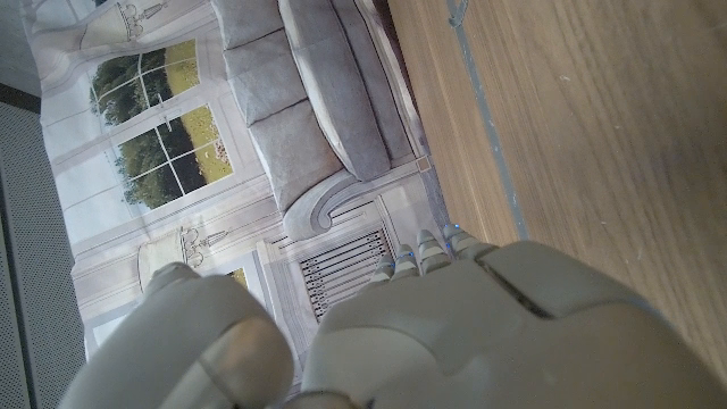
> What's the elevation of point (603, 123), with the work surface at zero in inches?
0.0
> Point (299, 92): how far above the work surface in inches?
8.9
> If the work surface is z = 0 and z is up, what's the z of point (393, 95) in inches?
1.5
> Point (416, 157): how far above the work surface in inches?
1.2
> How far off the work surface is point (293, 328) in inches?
13.9
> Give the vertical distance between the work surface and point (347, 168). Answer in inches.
6.7
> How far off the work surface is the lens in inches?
4.9
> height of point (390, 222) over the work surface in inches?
4.5
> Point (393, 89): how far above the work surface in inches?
1.4
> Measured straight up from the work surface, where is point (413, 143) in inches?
1.0
